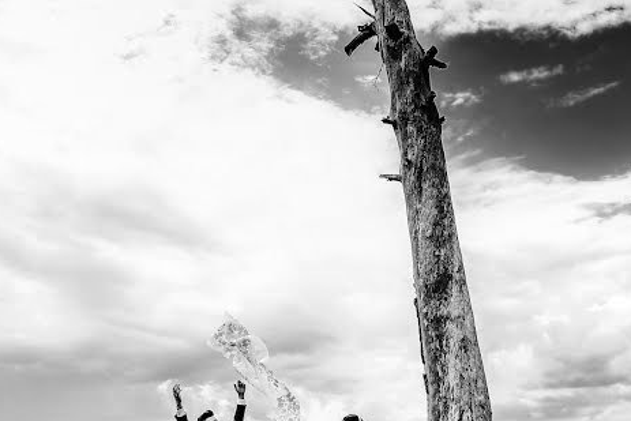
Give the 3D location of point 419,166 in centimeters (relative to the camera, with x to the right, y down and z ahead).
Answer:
(148, -62, 821)

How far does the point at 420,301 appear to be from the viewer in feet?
25.3

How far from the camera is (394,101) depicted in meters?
8.74

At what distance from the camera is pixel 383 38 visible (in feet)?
29.9

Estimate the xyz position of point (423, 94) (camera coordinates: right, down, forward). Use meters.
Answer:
(1.60, -1.69, 8.54)

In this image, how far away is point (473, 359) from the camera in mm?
7206

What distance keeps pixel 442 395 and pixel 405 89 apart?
426 centimetres

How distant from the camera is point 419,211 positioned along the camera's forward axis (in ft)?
26.3

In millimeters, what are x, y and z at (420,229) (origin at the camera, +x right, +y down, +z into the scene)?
(1437, 237, 7893)

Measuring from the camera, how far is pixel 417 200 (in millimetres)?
8079

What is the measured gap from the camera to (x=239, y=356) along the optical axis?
7.74 m

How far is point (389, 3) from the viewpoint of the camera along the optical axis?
30.5 ft

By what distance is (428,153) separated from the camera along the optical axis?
823 cm
